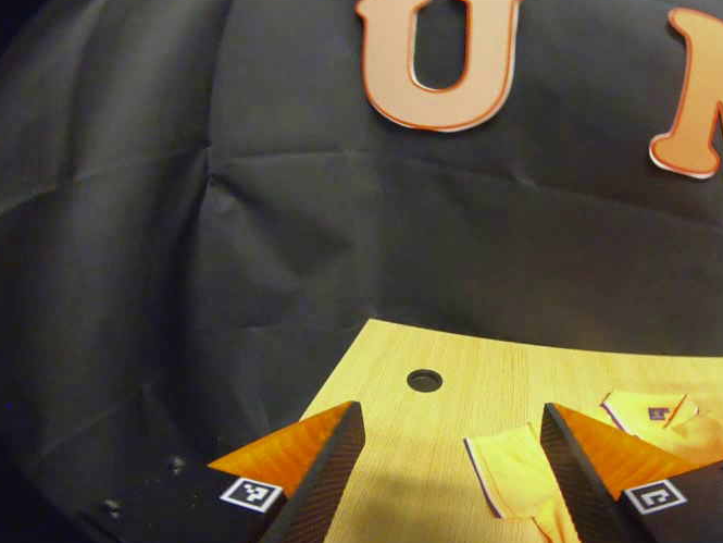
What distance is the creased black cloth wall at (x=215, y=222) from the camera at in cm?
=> 62.0 centimetres.
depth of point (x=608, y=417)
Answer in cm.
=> 34.3 centimetres.
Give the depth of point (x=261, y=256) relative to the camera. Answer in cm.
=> 64.4 centimetres.
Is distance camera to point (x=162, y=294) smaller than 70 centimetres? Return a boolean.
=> True
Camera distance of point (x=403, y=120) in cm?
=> 49.3 centimetres.
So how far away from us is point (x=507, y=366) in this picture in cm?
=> 48.6 centimetres.
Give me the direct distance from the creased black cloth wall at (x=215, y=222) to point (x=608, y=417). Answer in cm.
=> 74.0 centimetres.
